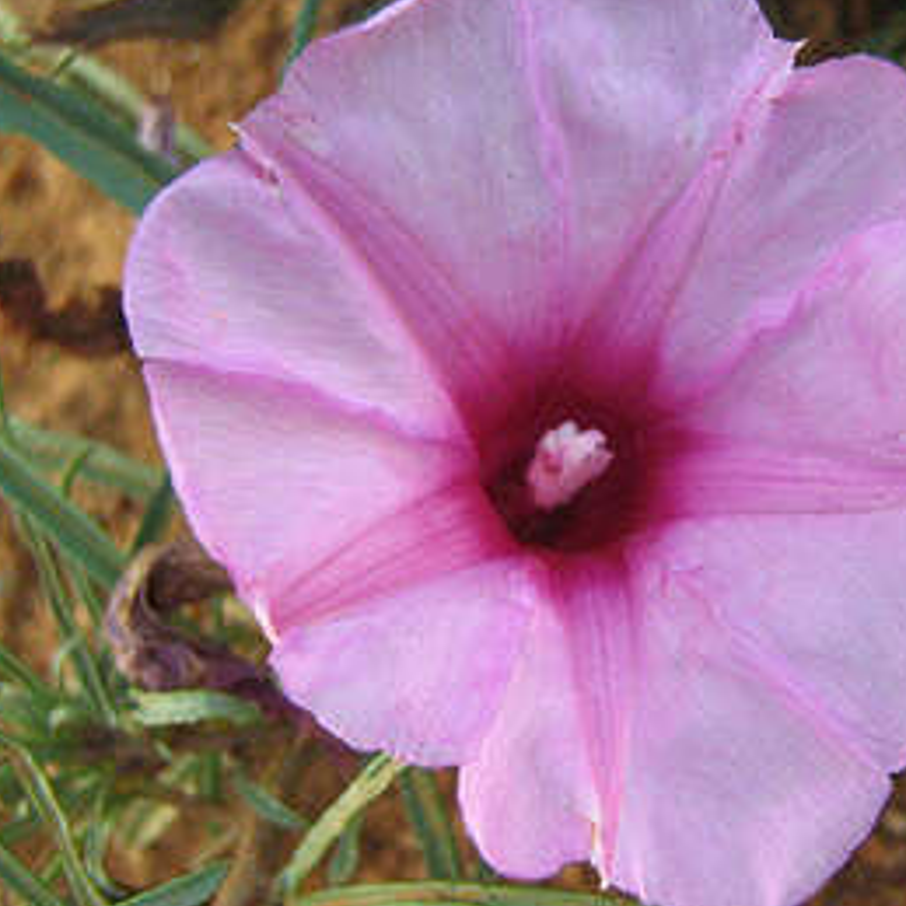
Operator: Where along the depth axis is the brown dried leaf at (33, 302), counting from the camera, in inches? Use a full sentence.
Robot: The distance from the camera to the brown dried leaf at (33, 302) is 8.4in.
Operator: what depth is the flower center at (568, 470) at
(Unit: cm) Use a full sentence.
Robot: From where the picture was taken, the flower center at (568, 470) is about 17.0cm away.
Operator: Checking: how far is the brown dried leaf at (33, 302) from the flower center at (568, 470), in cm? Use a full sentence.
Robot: The actual distance between the brown dried leaf at (33, 302) and the flower center at (568, 470) is close to 6.5cm.
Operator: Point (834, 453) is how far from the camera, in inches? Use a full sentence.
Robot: The camera is separated from point (834, 453) by 6.4in.
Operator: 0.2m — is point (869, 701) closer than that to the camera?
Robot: yes
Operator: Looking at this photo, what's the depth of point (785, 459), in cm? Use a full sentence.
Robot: Along the camera's viewing axis, point (785, 459) is 16.4cm out.
